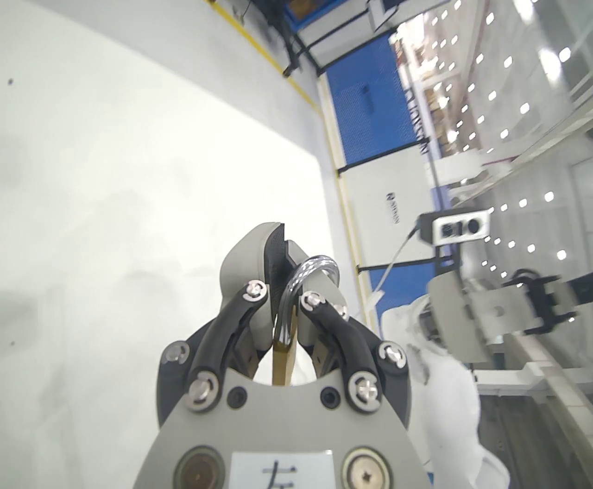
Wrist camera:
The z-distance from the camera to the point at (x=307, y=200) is 51 centimetres.
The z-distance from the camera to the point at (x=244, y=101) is 153 centimetres.
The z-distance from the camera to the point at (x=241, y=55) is 159 centimetres.
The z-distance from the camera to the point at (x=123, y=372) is 17 centimetres.
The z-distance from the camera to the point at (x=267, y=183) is 39 centimetres.
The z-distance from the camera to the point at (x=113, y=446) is 16 centimetres.
